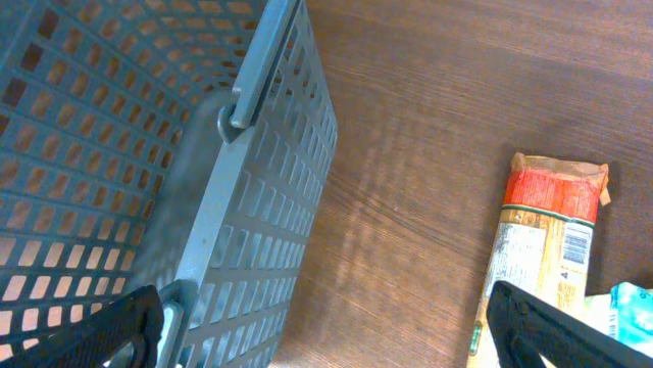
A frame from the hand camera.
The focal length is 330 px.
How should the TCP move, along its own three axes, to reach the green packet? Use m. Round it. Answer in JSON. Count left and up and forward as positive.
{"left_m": -0.28, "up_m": -0.16, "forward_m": 0.16}
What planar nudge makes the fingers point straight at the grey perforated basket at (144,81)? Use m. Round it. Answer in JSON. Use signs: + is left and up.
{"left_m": 0.23, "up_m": 0.01}
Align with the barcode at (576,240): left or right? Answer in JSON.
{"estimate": "right"}
